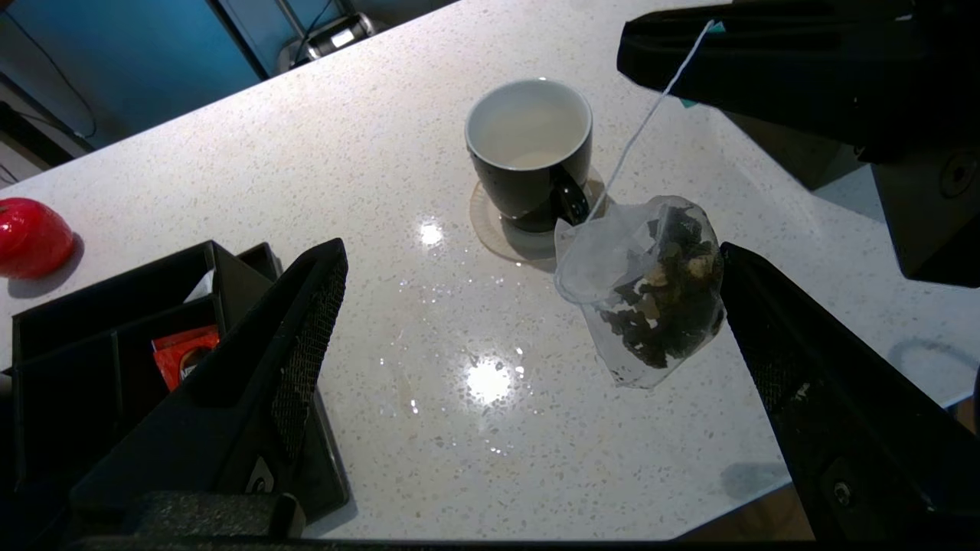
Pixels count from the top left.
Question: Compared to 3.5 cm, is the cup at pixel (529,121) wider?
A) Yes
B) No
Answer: A

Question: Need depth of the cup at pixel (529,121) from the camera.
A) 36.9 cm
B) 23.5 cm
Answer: A

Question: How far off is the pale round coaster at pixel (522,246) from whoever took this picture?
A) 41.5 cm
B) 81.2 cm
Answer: A

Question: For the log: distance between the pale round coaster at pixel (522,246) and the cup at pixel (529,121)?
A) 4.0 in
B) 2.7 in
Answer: A

